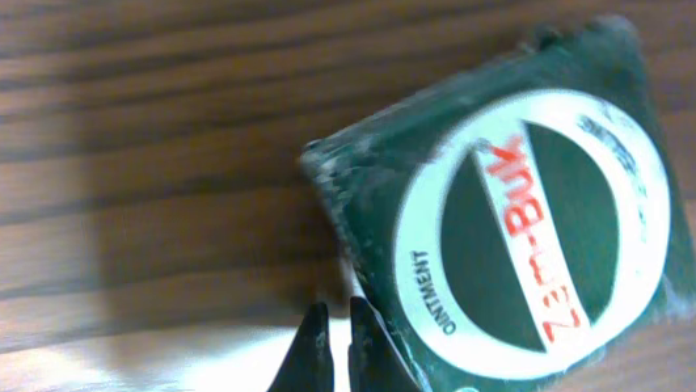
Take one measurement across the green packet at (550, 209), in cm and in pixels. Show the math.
Physical size ≈ 6.7 cm
Edges: (367, 296), (666, 155)
Size in pixels = sqrt((666 - 367)^2 + (296 - 155)^2) = 331 px
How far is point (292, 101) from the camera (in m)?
0.091
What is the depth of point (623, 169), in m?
0.083
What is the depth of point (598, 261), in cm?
8.4
